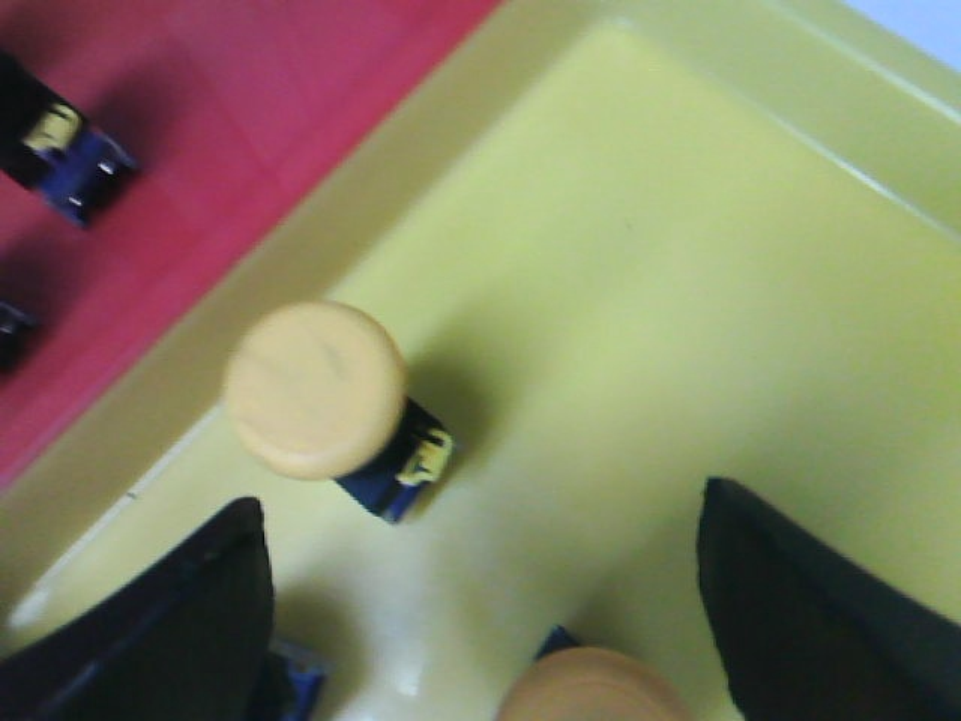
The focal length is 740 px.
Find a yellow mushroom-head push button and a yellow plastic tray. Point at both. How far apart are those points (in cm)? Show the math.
Yellow mushroom-head push button: at (319, 404), depth ≈ 15.1 cm
Yellow plastic tray: at (649, 239), depth ≈ 23.5 cm
Offset in the image plane ≈ 9.8 cm
Depth offset = 23.5 - 15.1 = 8.4 cm
Distance = √(offset in the image plane² + depth offset²) = √(9.8² + 8.4²) = 12.9 cm
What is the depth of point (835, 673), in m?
0.078
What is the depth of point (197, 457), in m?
0.229
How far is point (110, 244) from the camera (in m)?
0.255
